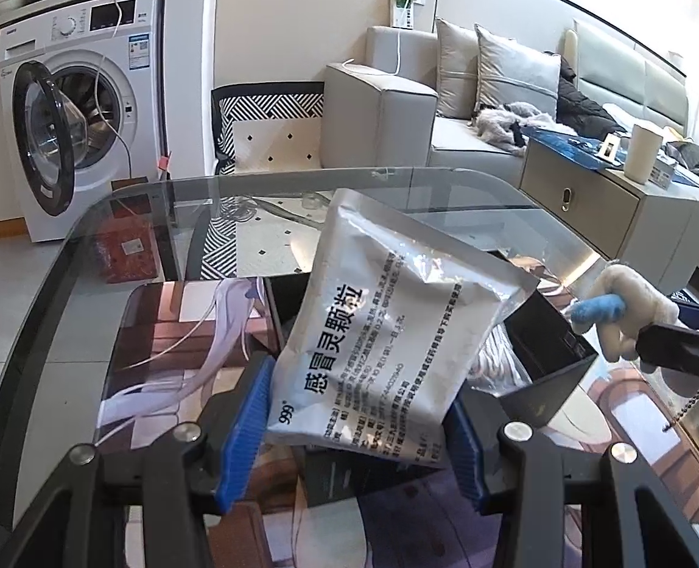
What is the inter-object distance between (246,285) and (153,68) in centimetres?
99.3

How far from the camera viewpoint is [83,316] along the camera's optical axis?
0.898ft

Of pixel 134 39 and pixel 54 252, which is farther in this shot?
pixel 54 252

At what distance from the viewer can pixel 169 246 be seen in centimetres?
37.7

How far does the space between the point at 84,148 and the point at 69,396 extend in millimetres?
948

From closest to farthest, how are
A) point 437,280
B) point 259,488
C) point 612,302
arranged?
point 437,280
point 612,302
point 259,488

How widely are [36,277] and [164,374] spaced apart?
1.190 meters

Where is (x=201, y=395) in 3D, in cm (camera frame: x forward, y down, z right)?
(23.3, 7.7, -10.1)

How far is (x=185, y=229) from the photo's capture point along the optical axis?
409mm

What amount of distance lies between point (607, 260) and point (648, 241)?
5.25 inches

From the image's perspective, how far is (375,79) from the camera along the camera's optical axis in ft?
3.520

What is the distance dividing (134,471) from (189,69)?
4.000ft

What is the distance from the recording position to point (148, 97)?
933 mm

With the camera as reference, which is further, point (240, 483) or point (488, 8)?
point (488, 8)

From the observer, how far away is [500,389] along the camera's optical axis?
189mm

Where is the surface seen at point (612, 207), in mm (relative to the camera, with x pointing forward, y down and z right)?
(701, -168, 611)

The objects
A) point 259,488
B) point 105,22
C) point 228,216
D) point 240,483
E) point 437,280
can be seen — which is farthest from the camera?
point 105,22

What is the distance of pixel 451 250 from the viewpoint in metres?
0.109

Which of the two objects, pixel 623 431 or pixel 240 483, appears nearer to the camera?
pixel 240 483

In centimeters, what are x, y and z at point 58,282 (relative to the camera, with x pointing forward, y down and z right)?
(30.8, 0.3, -30.7)

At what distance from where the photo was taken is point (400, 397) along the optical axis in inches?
3.96

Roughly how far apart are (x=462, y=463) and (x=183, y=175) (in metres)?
1.300

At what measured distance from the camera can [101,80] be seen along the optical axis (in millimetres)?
838
